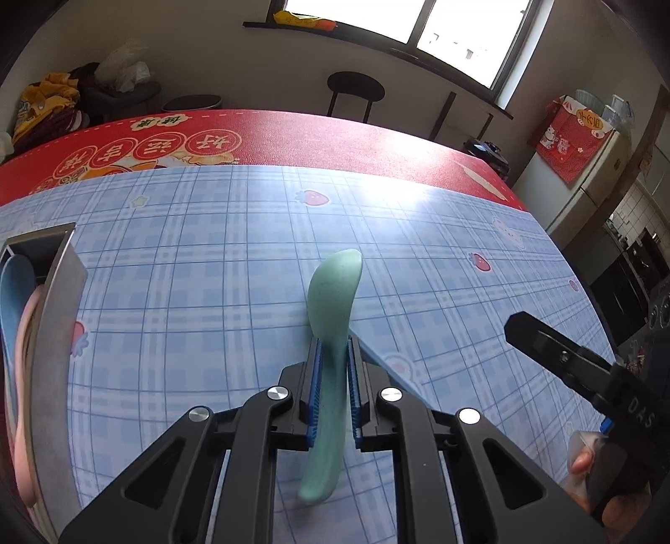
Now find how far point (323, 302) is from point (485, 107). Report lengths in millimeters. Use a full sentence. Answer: The direct distance between point (485, 107) and point (323, 302) works out to 1614 mm.
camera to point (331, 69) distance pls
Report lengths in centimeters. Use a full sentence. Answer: The camera is separated from point (331, 69) by 81.3 cm.
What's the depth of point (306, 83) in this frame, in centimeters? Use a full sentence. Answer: Point (306, 83) appears at a camera distance of 84.4 cm.
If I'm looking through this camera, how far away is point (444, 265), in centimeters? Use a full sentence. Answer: Looking through the camera, point (444, 265) is about 21.5 cm away.
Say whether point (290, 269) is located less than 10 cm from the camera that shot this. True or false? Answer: False
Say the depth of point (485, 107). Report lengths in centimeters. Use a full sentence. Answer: The distance between the lens and point (485, 107) is 104.4 cm.
